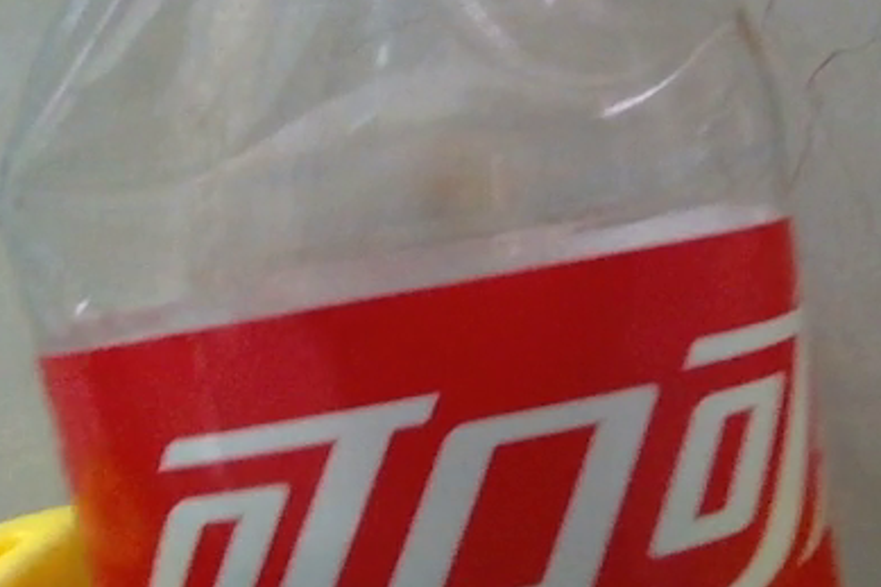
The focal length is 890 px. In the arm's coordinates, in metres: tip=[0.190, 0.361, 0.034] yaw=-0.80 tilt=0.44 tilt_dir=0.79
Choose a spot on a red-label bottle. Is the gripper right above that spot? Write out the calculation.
Red-label bottle: pixel (456, 556)
Spot straight below the gripper: (526, 554)
Offset right in the image ≈ -0.004 m
Offset up in the image ≈ 0.014 m
Image right, in the arm's axes = (cos(yaw), sin(yaw)) = (cos(-0.80), sin(-0.80)) = (0.697, -0.717)
Image up, in the arm's axes = (-sin(yaw), cos(yaw)) = (0.717, 0.697)
Move = offset right · image right + offset up · image up = -0.004 · (0.697, -0.717) + 0.014 · (0.717, 0.697) = (0.007, 0.013) m
New position = tip + move = (0.190, 0.361) + (0.007, 0.013) = (0.197, 0.374) m
Length of the move = √(0.007² + 0.013²) = 0.015 m
Lined up (within 0.02 m)? 0.015 < 0.02, so yes
